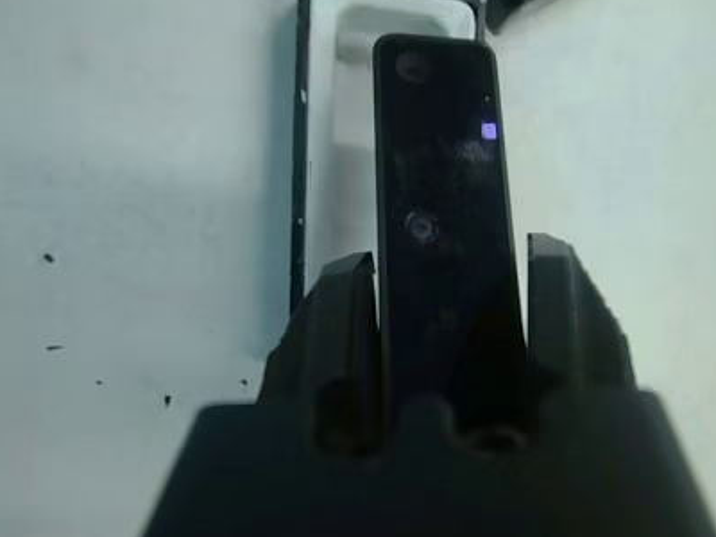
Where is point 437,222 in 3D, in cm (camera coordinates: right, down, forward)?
(1.5, -0.9, 9.9)

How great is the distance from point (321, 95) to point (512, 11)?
60 millimetres

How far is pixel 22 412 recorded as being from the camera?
15.6 cm

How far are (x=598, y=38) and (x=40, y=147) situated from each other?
167 millimetres

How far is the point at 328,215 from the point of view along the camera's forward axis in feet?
0.466

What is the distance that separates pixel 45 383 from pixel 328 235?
8.6 centimetres

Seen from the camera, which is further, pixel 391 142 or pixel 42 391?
pixel 42 391

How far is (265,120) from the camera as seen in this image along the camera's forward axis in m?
0.158

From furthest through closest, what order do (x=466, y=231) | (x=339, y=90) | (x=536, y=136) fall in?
1. (x=536, y=136)
2. (x=339, y=90)
3. (x=466, y=231)

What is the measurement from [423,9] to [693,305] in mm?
139

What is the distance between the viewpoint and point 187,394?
0.528 ft

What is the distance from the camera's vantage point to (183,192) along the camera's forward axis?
0.156m

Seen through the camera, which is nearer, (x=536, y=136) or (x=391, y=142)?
(x=391, y=142)

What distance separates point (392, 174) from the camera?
0.334ft

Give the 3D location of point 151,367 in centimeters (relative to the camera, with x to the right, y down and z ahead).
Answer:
(-5.7, 2.8, 15.9)

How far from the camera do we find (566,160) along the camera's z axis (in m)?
0.169

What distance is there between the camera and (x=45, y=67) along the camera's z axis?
151 millimetres

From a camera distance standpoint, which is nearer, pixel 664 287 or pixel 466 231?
pixel 466 231

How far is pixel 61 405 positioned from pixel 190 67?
0.098 metres

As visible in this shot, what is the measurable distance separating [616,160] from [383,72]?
0.105 m

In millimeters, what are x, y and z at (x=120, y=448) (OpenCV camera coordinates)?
(-65, 50, 160)

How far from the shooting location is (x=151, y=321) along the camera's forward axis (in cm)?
15.8

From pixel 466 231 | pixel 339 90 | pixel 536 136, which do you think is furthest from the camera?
pixel 536 136
